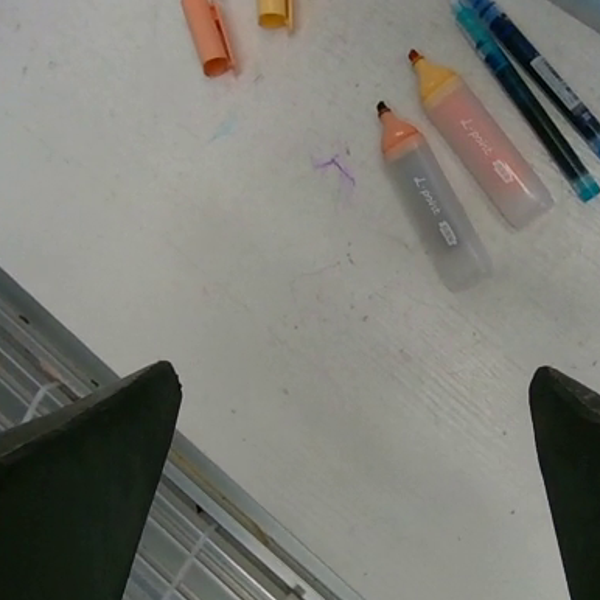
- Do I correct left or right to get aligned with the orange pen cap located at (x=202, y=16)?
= left
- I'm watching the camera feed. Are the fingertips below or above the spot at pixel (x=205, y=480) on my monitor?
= above
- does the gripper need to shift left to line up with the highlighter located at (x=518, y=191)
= no
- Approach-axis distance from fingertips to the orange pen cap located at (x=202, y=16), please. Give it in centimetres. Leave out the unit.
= 24.3
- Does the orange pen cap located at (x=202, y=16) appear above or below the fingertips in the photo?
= above
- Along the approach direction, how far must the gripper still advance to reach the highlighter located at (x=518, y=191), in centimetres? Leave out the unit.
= 14.7
